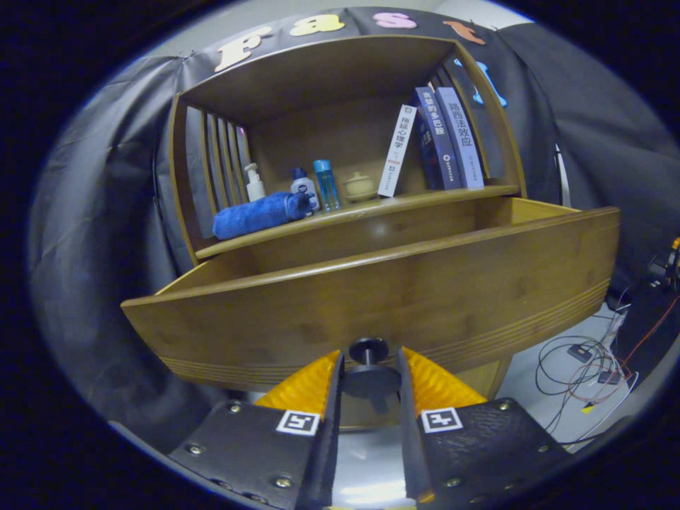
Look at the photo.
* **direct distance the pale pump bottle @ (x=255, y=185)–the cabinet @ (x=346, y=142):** 0.281 m.
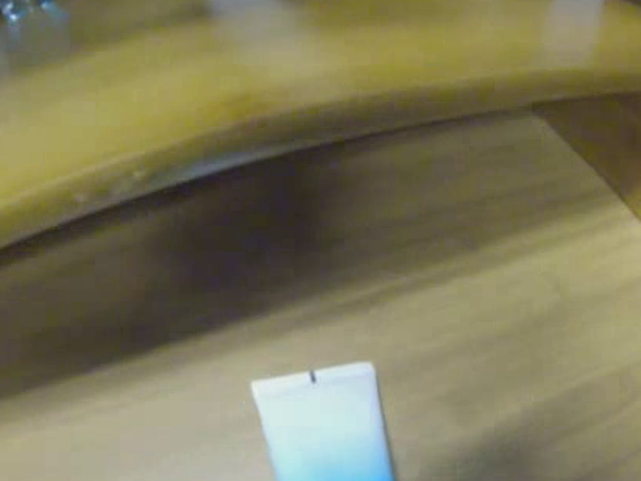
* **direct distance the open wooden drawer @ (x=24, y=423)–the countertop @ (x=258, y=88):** 0.187 m.
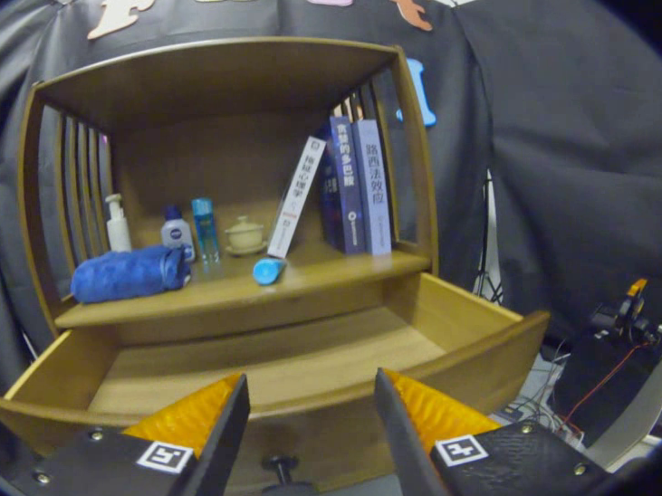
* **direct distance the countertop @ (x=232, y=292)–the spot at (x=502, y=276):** 1.074 m.
